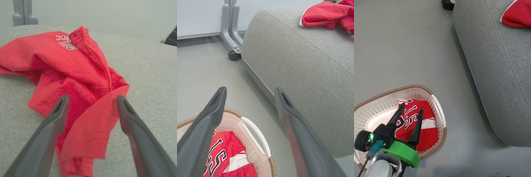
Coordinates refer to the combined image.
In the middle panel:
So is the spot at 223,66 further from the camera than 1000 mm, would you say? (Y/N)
N

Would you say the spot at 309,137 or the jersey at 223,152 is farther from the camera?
The jersey at 223,152

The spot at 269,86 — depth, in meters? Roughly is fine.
0.46 m

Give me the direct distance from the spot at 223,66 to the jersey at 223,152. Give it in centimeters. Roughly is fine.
45 cm

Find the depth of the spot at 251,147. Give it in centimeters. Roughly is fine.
33 cm

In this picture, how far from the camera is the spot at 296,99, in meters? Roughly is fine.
0.38 m

